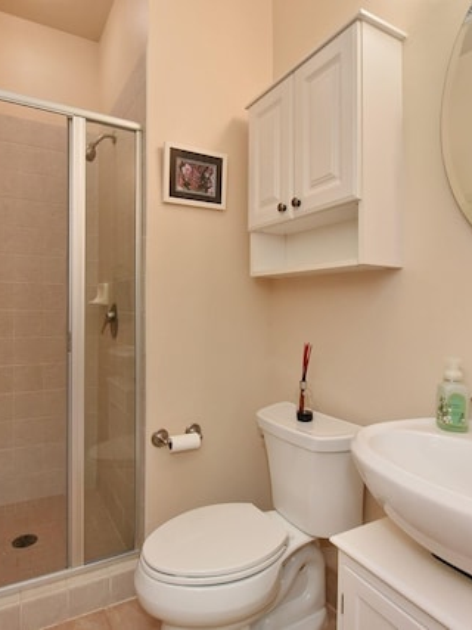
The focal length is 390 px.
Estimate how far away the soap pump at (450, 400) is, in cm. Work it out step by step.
Opposite edges: (452, 358), (452, 432)
True span ~ 19.3 cm
Span in pixels = 432 - 358 = 74 px
Depth = focal length * true span / span in pixels = 390 * 19.3 / 74 = 101.7 cm
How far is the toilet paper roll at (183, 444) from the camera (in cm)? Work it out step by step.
Opposite edges: (169, 444), (201, 440)
True span ~ 12.9 cm
Span in pixels = sqrt((201 - 169)**2 + (444 - 440)**2) = 32 px
Depth = focal length * true span / span in pixels = 390 * 12.9 / 32 = 157.2 cm
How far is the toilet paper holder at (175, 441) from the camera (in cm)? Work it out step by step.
Opposite edges: (151, 443), (202, 435)
True span ~ 20.8 cm
Span in pixels = sqrt((202 - 151)**2 + (443 - 435)**2) = 52 px
Depth = focal length * true span / span in pixels = 390 * 20.8 / 52 = 156.0 cm
